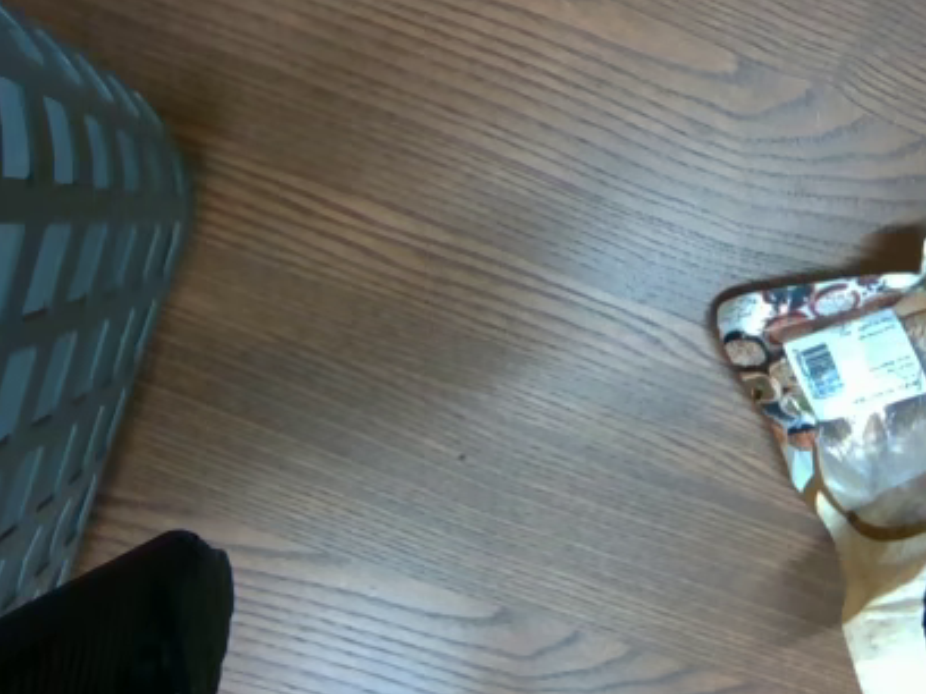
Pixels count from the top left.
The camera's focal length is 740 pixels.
Is the grey basket at (17, 189) found on the right side of the jaws from the camera's view? no
4.7 centimetres forward along the gripper axis — would that still leave it short of the grey basket at (17, 189)? yes
